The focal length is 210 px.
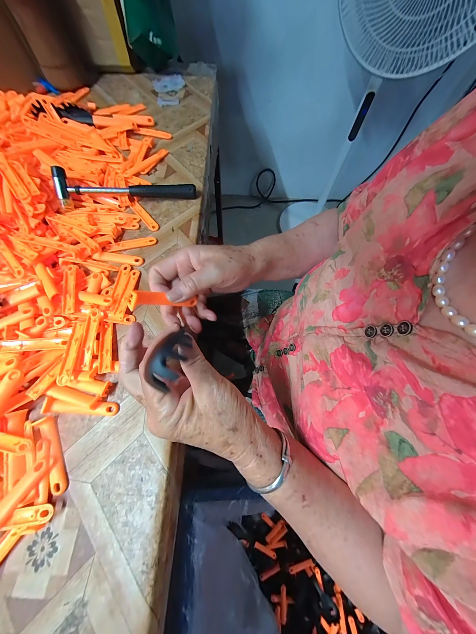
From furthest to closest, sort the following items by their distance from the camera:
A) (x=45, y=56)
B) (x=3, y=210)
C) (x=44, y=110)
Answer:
1. (x=45, y=56)
2. (x=44, y=110)
3. (x=3, y=210)

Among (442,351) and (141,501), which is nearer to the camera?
(442,351)

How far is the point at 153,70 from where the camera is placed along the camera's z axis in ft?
2.06

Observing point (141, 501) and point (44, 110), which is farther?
point (44, 110)

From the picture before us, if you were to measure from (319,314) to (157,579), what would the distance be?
0.30m

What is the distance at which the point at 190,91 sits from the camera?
54.9cm

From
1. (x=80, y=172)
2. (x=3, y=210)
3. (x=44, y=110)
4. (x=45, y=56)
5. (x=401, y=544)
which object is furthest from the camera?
(x=45, y=56)

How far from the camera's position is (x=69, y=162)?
382mm

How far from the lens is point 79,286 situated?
0.29 m

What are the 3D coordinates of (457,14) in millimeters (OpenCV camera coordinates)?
(481, -662, 463)

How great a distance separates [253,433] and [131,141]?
58.5 cm

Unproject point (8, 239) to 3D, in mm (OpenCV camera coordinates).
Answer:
(-315, -106, 290)

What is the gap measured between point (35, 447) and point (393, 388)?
34.6 centimetres

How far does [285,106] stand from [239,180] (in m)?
0.43

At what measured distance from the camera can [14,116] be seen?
395mm

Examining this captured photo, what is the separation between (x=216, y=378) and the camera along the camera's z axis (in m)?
0.18

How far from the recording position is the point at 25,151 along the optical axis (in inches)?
14.65

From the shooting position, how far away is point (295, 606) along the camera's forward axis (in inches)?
25.04

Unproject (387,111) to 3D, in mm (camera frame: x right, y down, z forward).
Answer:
(611, -839, 863)

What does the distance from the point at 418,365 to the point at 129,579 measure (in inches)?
12.00

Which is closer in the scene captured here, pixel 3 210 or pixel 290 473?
pixel 290 473

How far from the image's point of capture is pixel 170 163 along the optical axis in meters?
0.42

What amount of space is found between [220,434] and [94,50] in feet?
3.14
